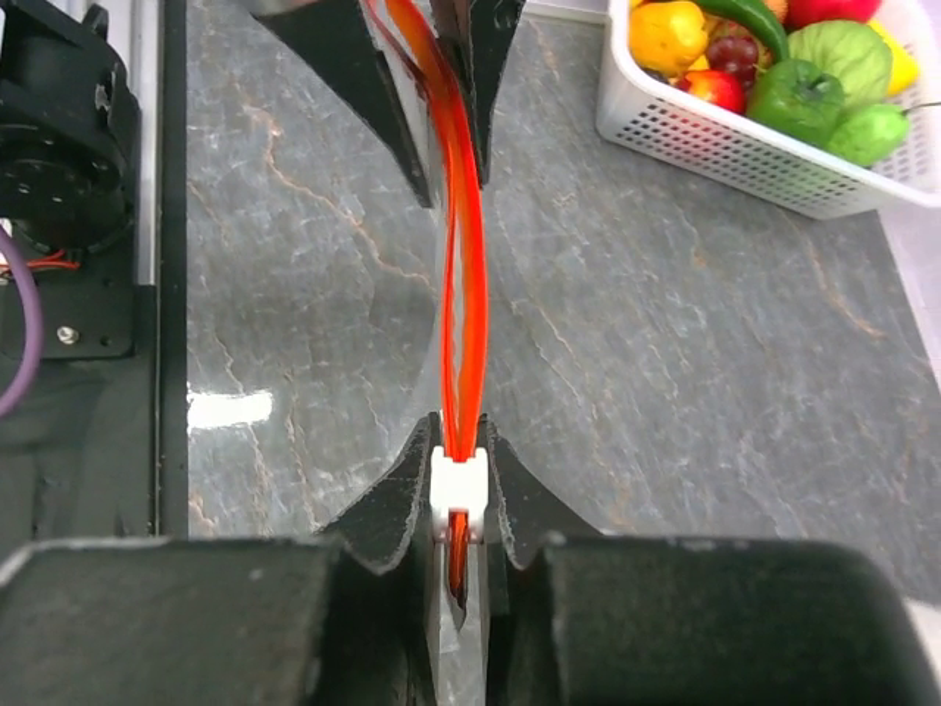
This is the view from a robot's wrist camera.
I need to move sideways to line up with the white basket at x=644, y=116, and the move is sixteen centimetres right.
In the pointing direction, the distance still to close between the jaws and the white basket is thirty-nine centimetres.
